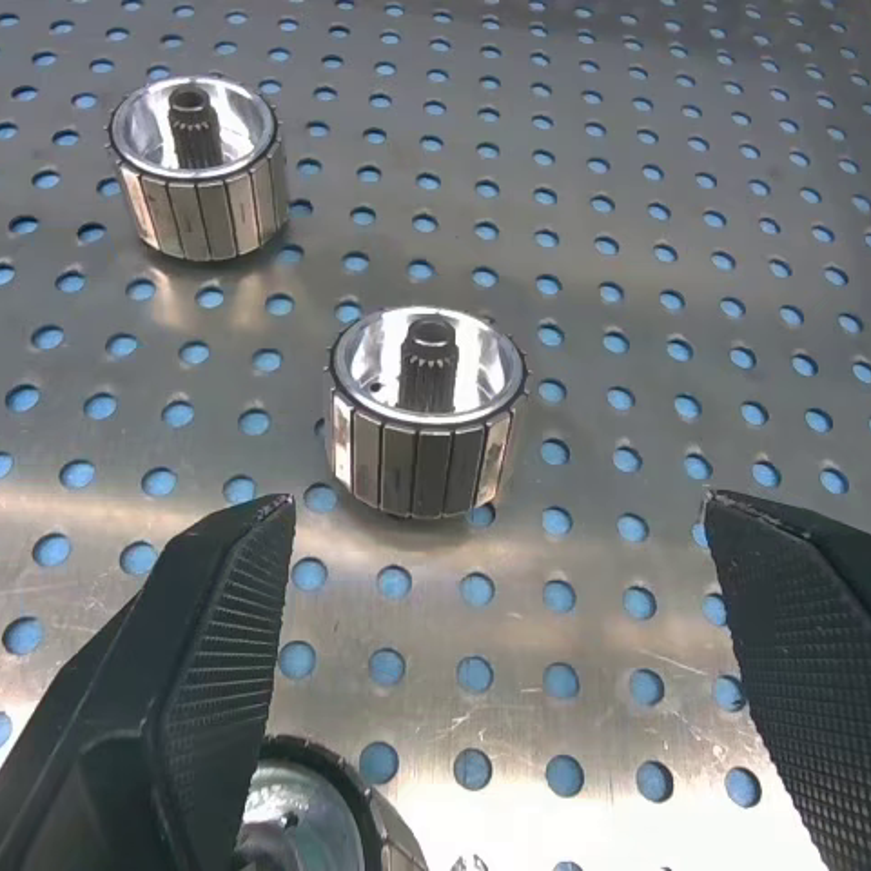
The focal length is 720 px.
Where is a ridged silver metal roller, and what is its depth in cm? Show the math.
Position in the image: (198, 153)
Opposite edges: (122, 183), (282, 151)
Apparent size = sqrt((282 - 122)**2 + (183 - 151)**2) = 163 px
Actual size ~ 3.7 cm
Distance from the camera = focal length * actual size / apparent size = 720 * 3.7 / 163 = 16.3 cm
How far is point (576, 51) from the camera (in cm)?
24.7
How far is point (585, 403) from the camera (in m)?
0.173
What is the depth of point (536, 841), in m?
0.126
